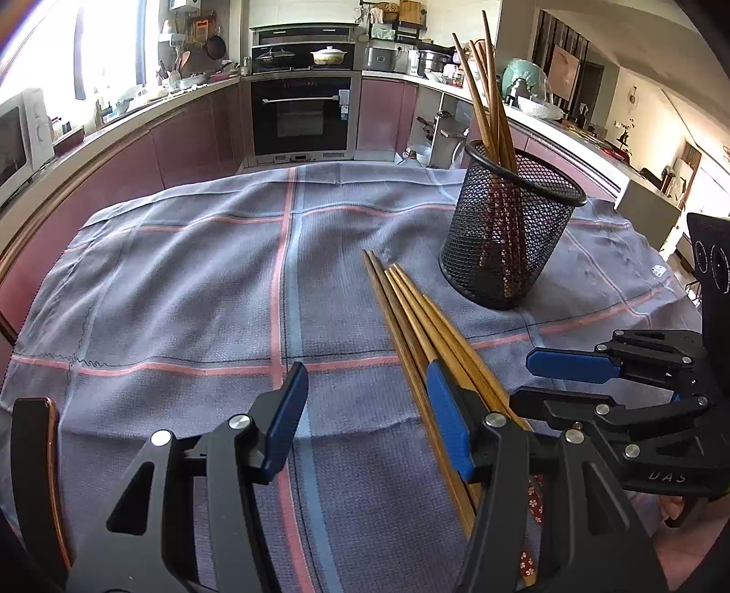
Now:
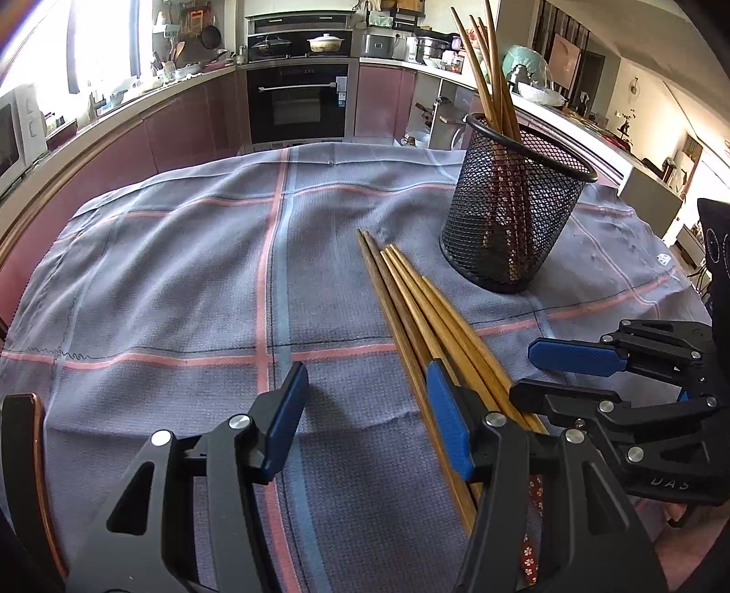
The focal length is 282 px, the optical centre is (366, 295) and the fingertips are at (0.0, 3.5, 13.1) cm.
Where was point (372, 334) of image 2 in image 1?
[377, 347]
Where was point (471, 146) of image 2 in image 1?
[468, 173]
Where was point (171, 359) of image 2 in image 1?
[190, 368]
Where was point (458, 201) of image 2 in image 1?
[457, 224]
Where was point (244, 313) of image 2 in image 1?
[259, 327]
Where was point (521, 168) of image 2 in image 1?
[514, 195]
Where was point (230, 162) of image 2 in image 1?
[239, 180]
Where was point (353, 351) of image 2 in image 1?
[360, 363]
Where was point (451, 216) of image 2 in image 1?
[450, 238]
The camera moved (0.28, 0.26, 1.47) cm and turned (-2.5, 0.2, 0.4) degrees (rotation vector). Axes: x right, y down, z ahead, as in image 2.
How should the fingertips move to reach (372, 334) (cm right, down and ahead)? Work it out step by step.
Same point in image 1: (377, 347)
Lens distortion: small
Without the rotation = (377, 347) rotated by (2.5, -0.2, -0.4) degrees = (376, 334)
Shift in x = 376 − 372 = 4 px, too small to triangulate
Depth ≈ 14.3 cm
Right of the camera = (x − centre x) × depth / focal length = (372 − 366) × 14.3 / 282 = 0.3 cm
Down from the camera = (y − centre y) × depth / focal length = (334 − 295) × 14.3 / 282 = 2.0 cm
From the fingertips = (right, down, depth) − fingertips = (0.3, 2.0, 14.3) − (0.0, 3.5, 13.1) = (0.3, -1.5, 1.2) cm
Would closing now pinch that exact spot? no
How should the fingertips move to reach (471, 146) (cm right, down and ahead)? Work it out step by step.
Same point in image 1: (468, 173)
Lens distortion: too large to triangulate
Depth ≈ 14.1 cm
Right of the camera ≈ 6.1 cm
Down from the camera ≈ -8.8 cm
From the fingertips = (right, down, depth) − fingertips = (6.1, -8.8, 14.1) − (0.0, 3.5, 13.1) = (6.1, -12.3, 1.0) cm
Would closing now pinch that exact spot? no
